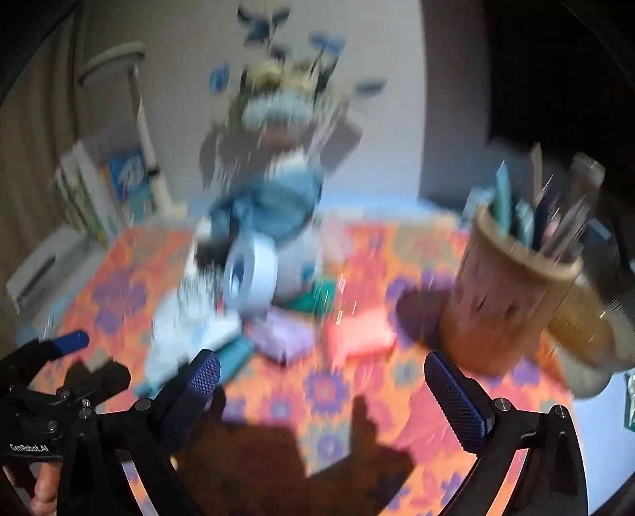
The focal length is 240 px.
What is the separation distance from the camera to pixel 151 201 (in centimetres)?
44.6

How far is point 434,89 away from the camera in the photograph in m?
0.267

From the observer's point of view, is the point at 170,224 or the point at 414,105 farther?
the point at 170,224

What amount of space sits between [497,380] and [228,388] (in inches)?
9.10

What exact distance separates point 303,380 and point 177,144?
0.532 metres

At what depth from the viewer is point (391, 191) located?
0.402 m

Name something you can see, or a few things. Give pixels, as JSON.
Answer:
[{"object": "pen cup", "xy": [512, 294]}, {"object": "jar", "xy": [587, 341]}, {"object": "roll", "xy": [250, 278]}]

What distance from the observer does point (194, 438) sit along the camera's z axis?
0.138m

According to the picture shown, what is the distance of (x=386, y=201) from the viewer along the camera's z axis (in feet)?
1.351

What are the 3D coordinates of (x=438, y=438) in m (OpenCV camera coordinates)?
(0.084, 0.113, 0.133)

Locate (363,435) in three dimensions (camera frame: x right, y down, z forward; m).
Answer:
(0.030, 0.108, 0.144)

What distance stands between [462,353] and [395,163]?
1.062 feet

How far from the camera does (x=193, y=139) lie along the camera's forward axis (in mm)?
398

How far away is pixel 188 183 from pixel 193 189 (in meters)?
0.017

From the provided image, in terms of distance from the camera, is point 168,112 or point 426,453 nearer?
point 426,453

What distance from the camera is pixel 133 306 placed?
254mm

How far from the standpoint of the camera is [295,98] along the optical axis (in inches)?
8.61

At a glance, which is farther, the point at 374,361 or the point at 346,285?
the point at 346,285
